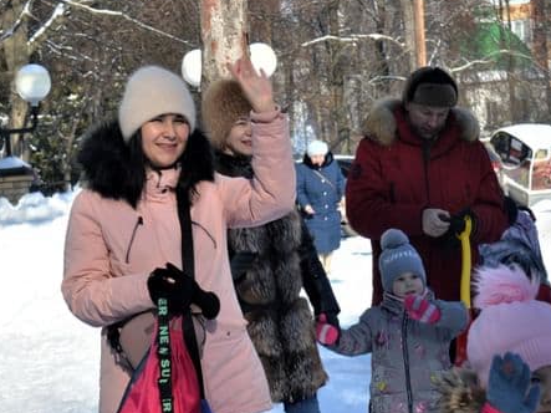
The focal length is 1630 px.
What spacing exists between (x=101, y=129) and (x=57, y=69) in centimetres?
3631

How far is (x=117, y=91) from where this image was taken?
41003mm

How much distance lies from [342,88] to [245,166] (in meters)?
41.6

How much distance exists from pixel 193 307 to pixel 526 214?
2.85 metres

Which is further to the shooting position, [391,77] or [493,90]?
[493,90]

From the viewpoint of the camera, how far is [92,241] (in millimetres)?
4635

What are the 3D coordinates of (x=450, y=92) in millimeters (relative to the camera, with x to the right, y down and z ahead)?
(662, -430, 6173)

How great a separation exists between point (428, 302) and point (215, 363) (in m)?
1.21

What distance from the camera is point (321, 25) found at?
45.8 m

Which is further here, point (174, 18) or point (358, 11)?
point (358, 11)

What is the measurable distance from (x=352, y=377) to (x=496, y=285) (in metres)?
6.38

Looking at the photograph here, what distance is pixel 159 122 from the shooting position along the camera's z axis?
4660mm

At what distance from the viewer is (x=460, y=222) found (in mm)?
6139

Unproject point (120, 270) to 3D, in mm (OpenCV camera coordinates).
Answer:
(-443, 183, 4627)

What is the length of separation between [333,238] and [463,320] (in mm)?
12446

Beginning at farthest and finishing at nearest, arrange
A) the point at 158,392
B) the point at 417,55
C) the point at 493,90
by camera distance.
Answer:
the point at 493,90 → the point at 417,55 → the point at 158,392

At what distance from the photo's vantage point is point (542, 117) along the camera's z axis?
71.9m

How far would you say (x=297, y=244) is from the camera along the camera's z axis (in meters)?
6.05

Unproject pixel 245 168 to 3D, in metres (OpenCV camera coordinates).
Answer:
(-0.11, -0.14, 5.84)

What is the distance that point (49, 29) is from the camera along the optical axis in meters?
33.6

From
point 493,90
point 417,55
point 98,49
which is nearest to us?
point 417,55

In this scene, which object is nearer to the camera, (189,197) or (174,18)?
(189,197)

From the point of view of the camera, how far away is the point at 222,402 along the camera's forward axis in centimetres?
469
